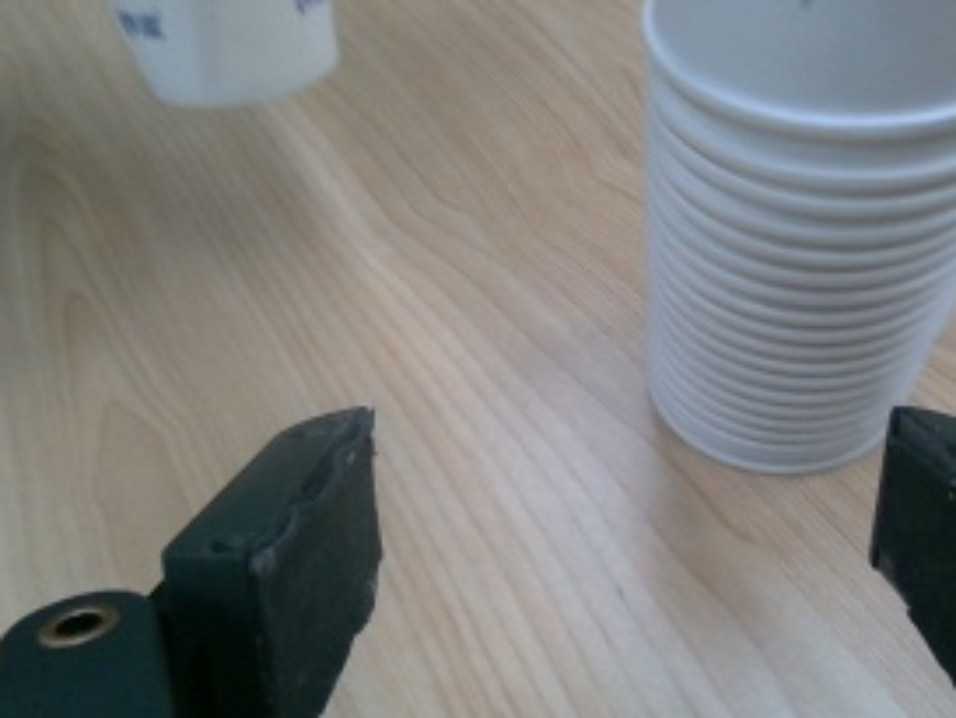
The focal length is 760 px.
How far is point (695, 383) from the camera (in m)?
0.186
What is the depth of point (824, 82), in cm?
11.2
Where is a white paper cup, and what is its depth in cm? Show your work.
Location: (229, 50)
Edge pixels: (134, 50), (337, 50)
Span in pixels = 337 − 134 = 203 px
True span ≈ 5.1 cm
Depth = focal length × true span ÷ span in pixels = 760 × 5.1 ÷ 203 = 19.1 cm
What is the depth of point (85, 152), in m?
0.314
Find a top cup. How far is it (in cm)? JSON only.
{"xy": [828, 64], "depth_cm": 11.0}
